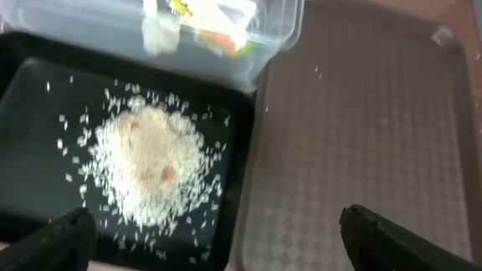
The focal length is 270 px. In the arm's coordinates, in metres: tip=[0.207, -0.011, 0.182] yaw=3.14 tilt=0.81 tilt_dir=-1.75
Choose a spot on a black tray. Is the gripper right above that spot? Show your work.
Black tray: pixel (10, 191)
Where the gripper would land: (180, 220)
Offset right in the image ≈ -0.163 m
Offset up in the image ≈ 0.024 m
Image right, in the arm's axes = (cos(yaw), sin(yaw)) = (cos(3.14), sin(3.14)) = (-1.000, 0.002)
Image up, in the arm's axes = (-sin(yaw), cos(yaw)) = (-0.002, -1.000)
Move = offset right × image right + offset up × image up = -0.163 × (-1.000, 0.002) + 0.024 × (-0.002, -1.000) = (0.163, -0.024) m
New position = tip + move = (0.207, -0.011) + (0.163, -0.024) = (0.370, -0.035) m
Distance to move = √(0.163² + (-0.024)²) = 0.165 m
Lined up (within 0.02 m)? 0.165 ≥ 0.02, so no
